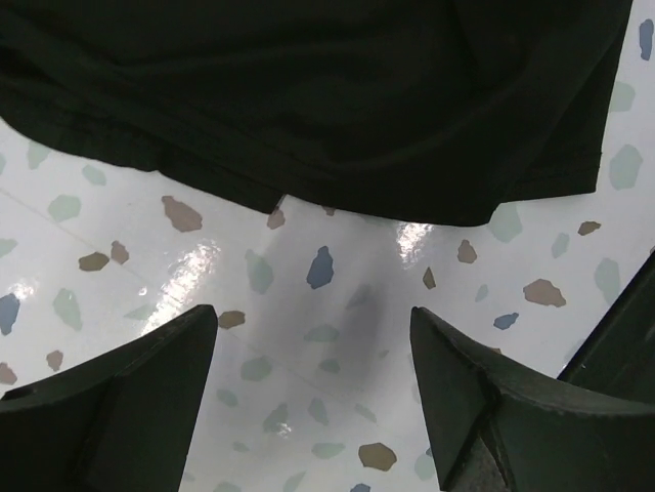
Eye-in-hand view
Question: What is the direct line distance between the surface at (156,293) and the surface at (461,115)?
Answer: around 15.2 centimeters

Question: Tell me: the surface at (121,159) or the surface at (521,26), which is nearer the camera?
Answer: the surface at (521,26)

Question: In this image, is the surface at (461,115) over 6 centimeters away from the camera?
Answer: yep

